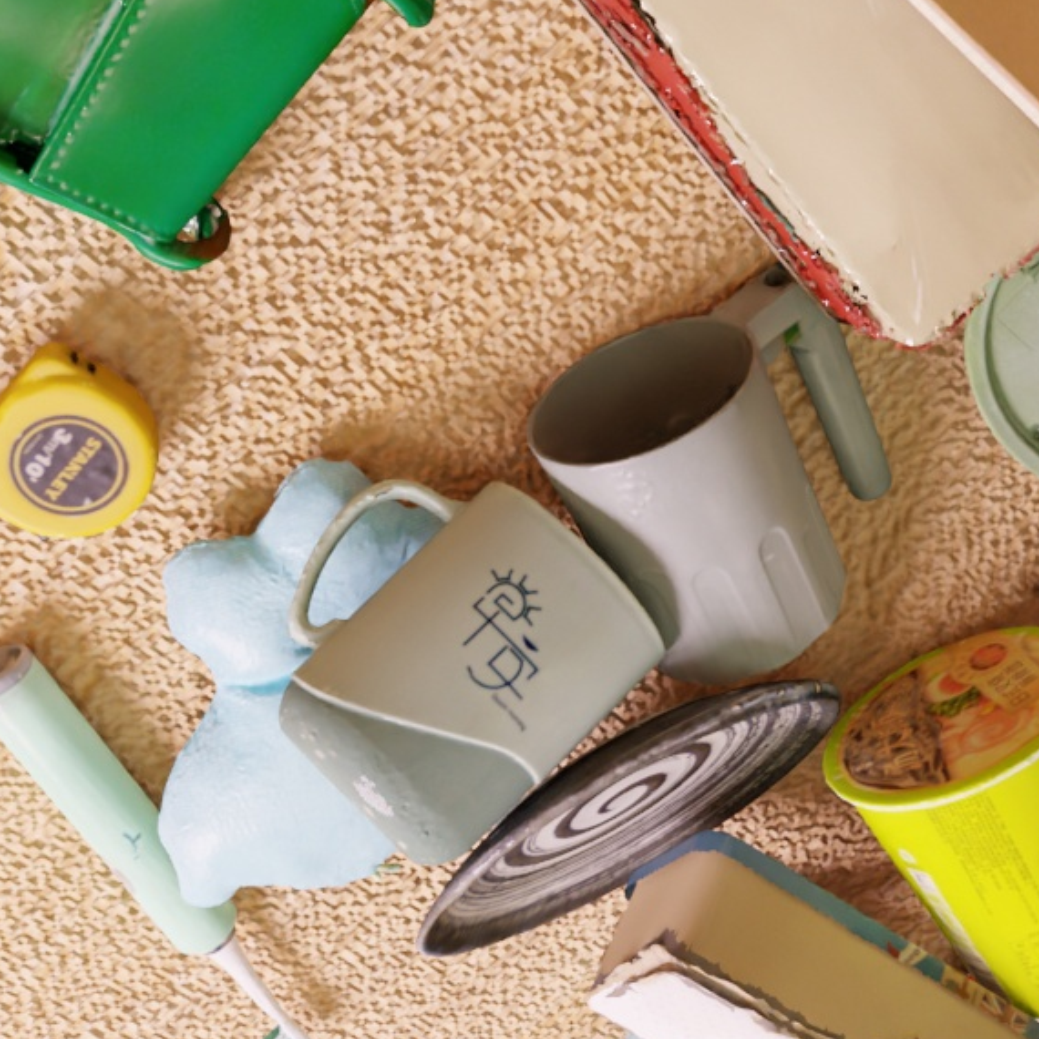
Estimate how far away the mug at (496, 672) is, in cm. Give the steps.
Opposite edges: (315, 767), (562, 523)
Real size: about 11.5 cm
Apparent size = sqrt((562 - 315)^2 + (767 - 523)^2) = 347 px
Focal length: about 1670 px
Distance from the camera = focal length * real size / apparent size = 1670 * 11.5 / 347 = 55.3 cm
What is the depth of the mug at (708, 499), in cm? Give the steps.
Opposite edges: (620, 335), (810, 647)
Real size: about 12.9 cm
Apparent size = sqrt((810 - 620)^2 + (647 - 335)^2) = 365 px
Distance from the camera = focal length * real size / apparent size = 1670 * 12.9 / 365 = 59.0 cm
